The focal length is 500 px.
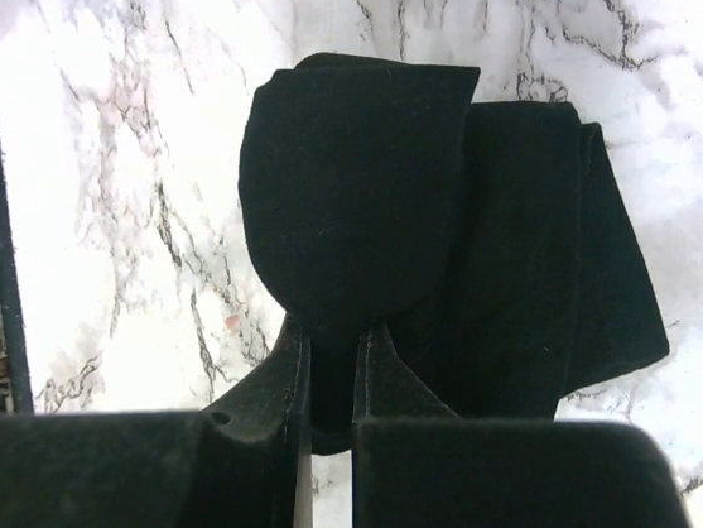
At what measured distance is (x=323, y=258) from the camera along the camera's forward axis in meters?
0.118

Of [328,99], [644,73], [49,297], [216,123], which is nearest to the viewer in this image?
[328,99]

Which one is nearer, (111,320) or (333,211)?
(333,211)

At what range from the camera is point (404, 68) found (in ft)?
0.360

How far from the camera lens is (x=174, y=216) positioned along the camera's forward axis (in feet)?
0.589

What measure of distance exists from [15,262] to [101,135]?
63 mm

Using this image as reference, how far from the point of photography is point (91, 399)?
197mm

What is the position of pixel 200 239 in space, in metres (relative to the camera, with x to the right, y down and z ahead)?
(-0.054, -0.009, 0.179)

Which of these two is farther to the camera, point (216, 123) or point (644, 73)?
point (216, 123)

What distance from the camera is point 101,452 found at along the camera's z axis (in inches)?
1.30

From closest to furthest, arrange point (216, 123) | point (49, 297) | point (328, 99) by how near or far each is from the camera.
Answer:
point (328, 99) < point (216, 123) < point (49, 297)

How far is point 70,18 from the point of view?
0.179 meters

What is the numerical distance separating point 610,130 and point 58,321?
0.209 metres

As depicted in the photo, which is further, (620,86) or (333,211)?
(620,86)

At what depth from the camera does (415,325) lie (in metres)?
0.127

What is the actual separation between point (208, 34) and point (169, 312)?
9.9cm

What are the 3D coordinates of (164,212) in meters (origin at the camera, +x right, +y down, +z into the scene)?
(-0.067, -0.019, 0.180)

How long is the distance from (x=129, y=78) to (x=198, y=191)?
47 mm

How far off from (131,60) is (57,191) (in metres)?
0.057

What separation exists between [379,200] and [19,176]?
0.511 ft

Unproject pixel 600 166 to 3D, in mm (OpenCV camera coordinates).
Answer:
(69, -27, 134)

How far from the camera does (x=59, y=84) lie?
18.3 centimetres

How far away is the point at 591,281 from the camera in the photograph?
0.433 feet
